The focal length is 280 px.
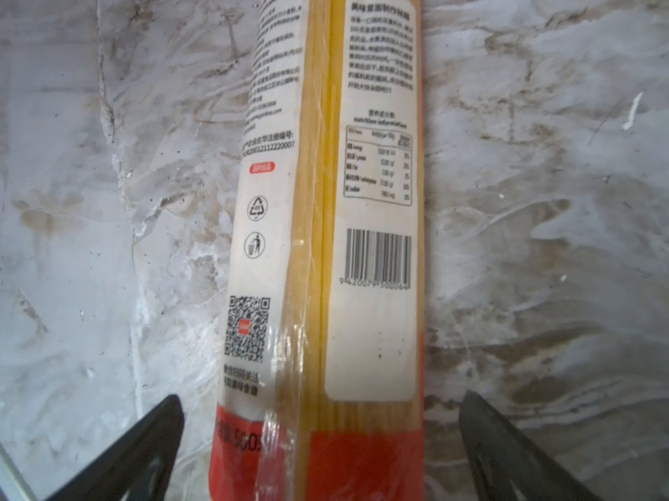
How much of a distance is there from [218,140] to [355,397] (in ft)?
0.474

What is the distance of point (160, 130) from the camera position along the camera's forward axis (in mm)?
168

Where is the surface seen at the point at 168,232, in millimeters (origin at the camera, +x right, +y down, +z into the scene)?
(-94, -10, 154)

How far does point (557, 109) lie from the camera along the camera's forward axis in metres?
0.133

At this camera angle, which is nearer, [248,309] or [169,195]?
[248,309]

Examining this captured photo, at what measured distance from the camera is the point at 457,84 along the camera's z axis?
14.2 cm

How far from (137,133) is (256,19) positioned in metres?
0.099

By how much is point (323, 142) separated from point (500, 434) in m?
0.106

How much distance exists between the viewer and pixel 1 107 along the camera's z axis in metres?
0.195

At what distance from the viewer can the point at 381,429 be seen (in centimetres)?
9.9

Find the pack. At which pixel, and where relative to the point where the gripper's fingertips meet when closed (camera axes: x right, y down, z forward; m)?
[327,259], offset (0.002, -0.046, 0.012)

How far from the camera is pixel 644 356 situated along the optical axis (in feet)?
0.369

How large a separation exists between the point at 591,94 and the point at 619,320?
0.093m

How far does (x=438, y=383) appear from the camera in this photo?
0.121 metres

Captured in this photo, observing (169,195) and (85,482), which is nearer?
(85,482)

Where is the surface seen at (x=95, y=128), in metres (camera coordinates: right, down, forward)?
(-0.158, -0.075, 0.177)

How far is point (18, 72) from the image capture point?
7.83 inches
